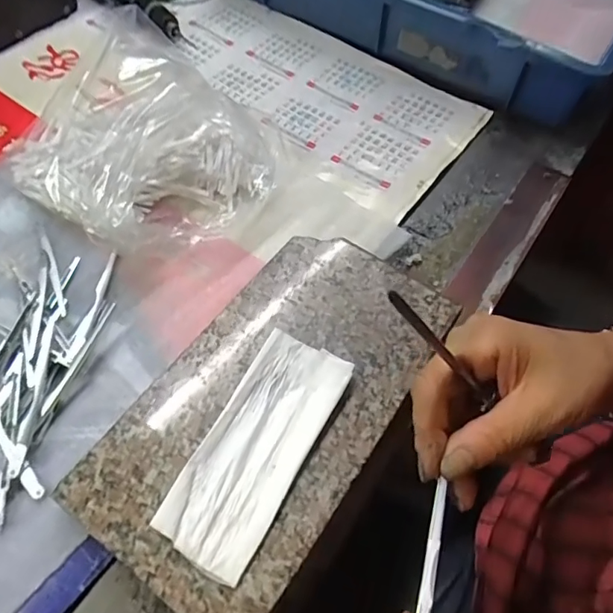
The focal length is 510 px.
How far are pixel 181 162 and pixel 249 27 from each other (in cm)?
25.4

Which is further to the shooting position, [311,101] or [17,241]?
[311,101]

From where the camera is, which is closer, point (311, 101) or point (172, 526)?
point (172, 526)

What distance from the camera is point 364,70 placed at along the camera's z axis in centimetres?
53.1

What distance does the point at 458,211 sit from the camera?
1.415 ft

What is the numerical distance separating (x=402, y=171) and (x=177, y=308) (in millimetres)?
229

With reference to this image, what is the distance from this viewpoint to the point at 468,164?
45.7 cm

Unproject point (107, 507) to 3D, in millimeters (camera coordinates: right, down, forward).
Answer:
(-107, 108, 280)

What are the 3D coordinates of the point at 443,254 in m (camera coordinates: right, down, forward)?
(0.111, -0.042, 0.409)

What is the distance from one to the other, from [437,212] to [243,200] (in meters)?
0.16

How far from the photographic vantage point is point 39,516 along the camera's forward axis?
1.001 ft

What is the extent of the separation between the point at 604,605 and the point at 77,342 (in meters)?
0.35

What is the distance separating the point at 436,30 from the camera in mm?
481

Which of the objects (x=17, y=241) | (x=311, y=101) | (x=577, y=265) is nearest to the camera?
(x=17, y=241)

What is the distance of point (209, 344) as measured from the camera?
0.33 m

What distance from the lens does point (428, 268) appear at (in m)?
0.40

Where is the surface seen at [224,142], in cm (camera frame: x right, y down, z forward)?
(-7.1, -14.2, 44.2)

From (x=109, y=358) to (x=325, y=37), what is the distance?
0.42 m

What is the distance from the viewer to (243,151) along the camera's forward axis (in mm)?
436

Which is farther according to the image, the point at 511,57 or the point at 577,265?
the point at 577,265

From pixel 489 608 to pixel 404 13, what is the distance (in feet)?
1.67

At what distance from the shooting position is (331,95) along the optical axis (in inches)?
20.43

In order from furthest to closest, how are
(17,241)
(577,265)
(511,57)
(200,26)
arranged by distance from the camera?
(577,265), (200,26), (511,57), (17,241)
